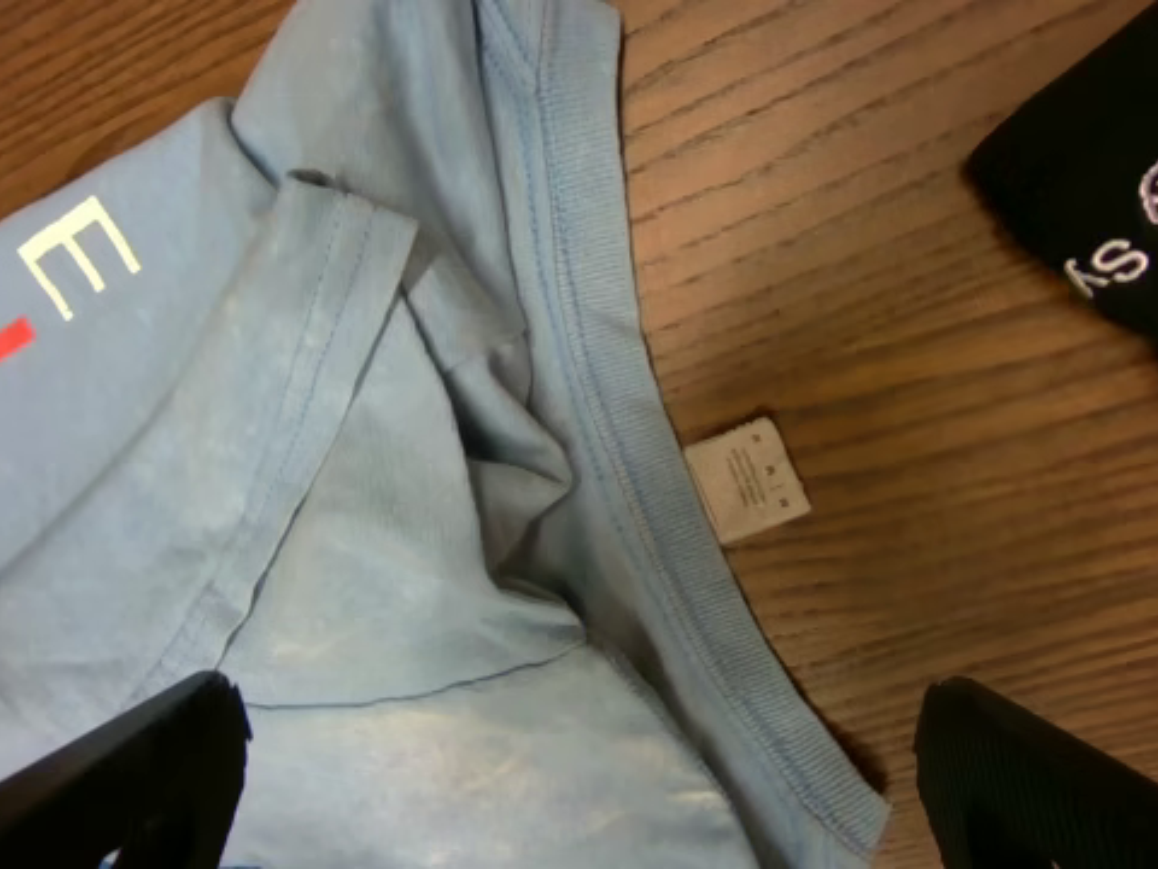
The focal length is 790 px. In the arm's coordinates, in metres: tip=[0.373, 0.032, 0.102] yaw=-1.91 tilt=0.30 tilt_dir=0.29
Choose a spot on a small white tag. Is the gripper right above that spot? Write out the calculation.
Small white tag: at (739, 462)
Going straight down, the gripper lands at: (658, 489)
Error right in the picture: about 0.020 m
Error up in the picture: about 0.008 m
Picture right, in the arm's axes = (cos(yaw), sin(yaw)) = (cos(-1.91), sin(-1.91)) = (-0.333, -0.943)
Picture up, in the arm's axes = (-sin(yaw), cos(yaw)) = (0.943, -0.333)
Move = error right * picture right + error up * picture up = 0.020 * (-0.333, -0.943) + 0.008 * (0.943, -0.333) = (0.001, -0.022) m
New position = tip + move = (0.373, 0.032) + (0.001, -0.022) = (0.374, 0.010) m
Length of the move = sqrt(0.001^2 + (-0.022)^2) = 0.022 m
Lined up (within 0.02 m)? 0.022 >= 0.02, so no
